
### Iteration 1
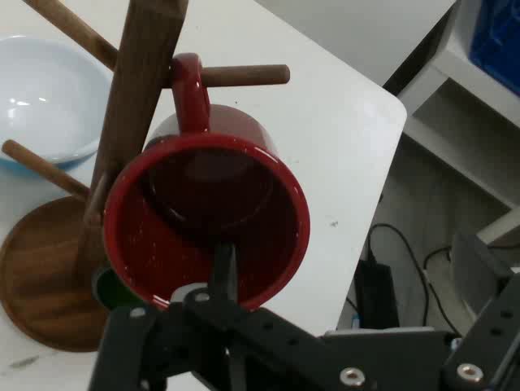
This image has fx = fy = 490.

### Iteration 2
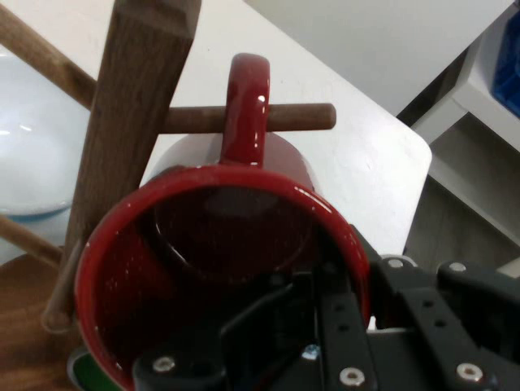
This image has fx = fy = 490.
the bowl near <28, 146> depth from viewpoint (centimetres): 42.0
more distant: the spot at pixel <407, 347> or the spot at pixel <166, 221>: spot at pixel <166, 221>
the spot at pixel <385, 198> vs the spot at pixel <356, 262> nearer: spot at pixel <356, 262>
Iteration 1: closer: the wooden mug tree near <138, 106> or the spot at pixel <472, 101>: wooden mug tree near <138, 106>
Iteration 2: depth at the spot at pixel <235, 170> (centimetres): 13.7
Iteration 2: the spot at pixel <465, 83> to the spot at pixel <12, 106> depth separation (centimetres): 66.4
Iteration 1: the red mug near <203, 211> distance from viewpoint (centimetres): 32.3
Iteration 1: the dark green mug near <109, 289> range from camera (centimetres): 38.7
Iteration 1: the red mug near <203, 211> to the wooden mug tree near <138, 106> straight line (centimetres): 10.7
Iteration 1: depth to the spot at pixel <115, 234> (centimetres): 23.5
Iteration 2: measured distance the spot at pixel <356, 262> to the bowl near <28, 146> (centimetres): 35.8
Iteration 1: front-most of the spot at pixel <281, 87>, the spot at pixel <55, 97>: spot at pixel <55, 97>
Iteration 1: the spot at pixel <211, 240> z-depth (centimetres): 32.0
